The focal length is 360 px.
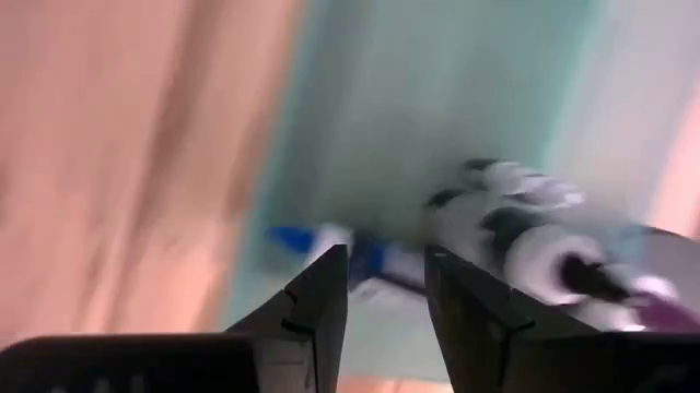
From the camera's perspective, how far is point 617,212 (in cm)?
24.9

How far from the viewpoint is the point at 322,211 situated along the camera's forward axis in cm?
20.1

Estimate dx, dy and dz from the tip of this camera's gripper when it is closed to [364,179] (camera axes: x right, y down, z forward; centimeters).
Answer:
(-0.5, -2.9, 9.5)

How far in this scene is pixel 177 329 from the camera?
19.5cm

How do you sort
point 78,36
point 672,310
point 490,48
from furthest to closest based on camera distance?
1. point 490,48
2. point 78,36
3. point 672,310

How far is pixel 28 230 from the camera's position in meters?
0.171

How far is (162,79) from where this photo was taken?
6.79 inches

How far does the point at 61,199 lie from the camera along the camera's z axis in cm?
17.1

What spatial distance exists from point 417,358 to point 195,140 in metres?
0.189

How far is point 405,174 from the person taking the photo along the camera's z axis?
0.209 m

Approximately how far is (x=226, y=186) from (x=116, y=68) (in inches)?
2.95

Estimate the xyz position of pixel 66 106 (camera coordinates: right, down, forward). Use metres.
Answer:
(-0.136, -0.043, 0.165)

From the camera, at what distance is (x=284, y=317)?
0.063 meters

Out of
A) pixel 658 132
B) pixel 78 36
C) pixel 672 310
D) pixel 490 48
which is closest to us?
pixel 672 310

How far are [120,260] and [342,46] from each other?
161 mm

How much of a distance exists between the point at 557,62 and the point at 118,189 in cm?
25.9

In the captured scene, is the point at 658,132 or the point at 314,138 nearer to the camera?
the point at 314,138

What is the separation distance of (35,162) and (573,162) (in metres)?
0.303

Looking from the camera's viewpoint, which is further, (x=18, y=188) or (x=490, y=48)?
(x=490, y=48)

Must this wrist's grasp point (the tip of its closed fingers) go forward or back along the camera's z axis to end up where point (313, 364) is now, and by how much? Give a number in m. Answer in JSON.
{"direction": "back", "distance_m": 0.049}

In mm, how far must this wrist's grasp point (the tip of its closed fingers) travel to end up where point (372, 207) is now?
99

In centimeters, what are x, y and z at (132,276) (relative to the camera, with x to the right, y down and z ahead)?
(-11.7, 4.1, 18.5)

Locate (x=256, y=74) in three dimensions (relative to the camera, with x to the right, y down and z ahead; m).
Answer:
(-0.051, -0.063, 0.182)

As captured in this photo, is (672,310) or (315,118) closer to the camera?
(672,310)

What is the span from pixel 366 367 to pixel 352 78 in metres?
0.176

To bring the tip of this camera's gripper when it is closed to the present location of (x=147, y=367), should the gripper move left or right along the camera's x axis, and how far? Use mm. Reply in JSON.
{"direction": "left", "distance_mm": 32}

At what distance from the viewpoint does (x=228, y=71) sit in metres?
0.179
